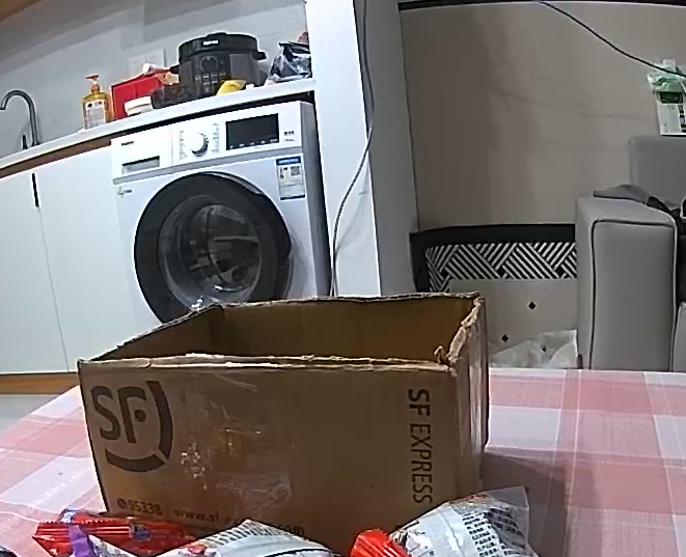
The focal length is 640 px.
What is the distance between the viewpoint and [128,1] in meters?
2.694

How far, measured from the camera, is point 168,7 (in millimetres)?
2641

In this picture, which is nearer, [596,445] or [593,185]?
[596,445]

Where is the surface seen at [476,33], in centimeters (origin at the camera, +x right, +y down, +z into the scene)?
(53.2, -103.0, 245.4)

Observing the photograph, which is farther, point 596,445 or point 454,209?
point 454,209

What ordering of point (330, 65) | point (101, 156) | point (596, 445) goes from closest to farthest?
1. point (596, 445)
2. point (330, 65)
3. point (101, 156)

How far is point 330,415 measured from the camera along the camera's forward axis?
1.022 feet

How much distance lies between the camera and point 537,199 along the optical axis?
98.88 inches

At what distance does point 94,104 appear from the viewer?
8.640ft

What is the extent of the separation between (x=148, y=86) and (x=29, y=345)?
1232mm

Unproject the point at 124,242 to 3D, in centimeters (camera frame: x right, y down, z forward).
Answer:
(-76.8, -15.5, 218.3)

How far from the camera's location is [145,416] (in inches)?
13.80

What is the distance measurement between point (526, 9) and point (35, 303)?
7.747ft

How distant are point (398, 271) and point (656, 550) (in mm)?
1839

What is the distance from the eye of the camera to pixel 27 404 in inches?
100.34

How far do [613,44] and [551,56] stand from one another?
0.885ft

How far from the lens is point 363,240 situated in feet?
6.142

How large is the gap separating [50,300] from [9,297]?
0.255m

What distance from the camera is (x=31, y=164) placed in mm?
2391

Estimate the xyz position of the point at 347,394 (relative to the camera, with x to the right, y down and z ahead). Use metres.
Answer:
(0.002, 0.056, 0.306)

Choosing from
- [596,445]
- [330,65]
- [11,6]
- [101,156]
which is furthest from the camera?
[11,6]

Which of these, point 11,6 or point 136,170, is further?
point 11,6

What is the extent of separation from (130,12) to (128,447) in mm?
2844
